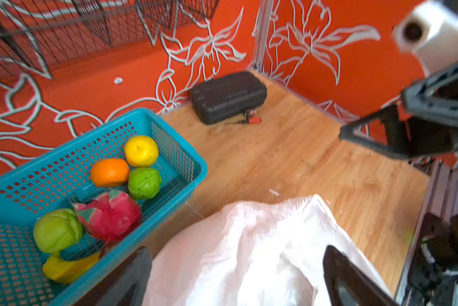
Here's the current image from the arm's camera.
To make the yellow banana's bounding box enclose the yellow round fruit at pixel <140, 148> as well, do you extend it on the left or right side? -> right
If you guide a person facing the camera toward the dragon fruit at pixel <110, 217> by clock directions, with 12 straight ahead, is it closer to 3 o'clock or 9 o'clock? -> 3 o'clock
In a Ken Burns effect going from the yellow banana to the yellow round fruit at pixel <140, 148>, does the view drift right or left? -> right
